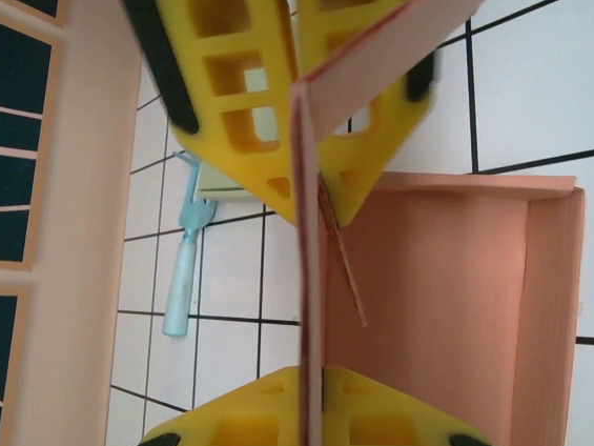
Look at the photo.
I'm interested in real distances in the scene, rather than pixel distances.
The spot at column 243, row 434 and the spot at column 108, row 76 are 689 millimeters apart.
In terms of distance to the camera, between the spot at column 391, row 309 and the spot at column 93, row 247 the larger belongs to the spot at column 93, row 247.
The estimated depth of the spot at column 200, row 366 from the camera is 431 millimeters.
Between the spot at column 93, row 247 and the spot at column 585, row 38, the distance is 601 millimeters.
The depth at the spot at column 585, row 38 is 231 millimeters.
Of the spot at column 154, row 161 and the spot at column 243, row 434, the more distant from the viewpoint is the spot at column 154, row 161.
The direct distance between the spot at column 154, row 161 and the spot at column 391, row 309 works out to 457 millimeters.
From the lens, the spot at column 108, row 76 is about 645 millimeters away.
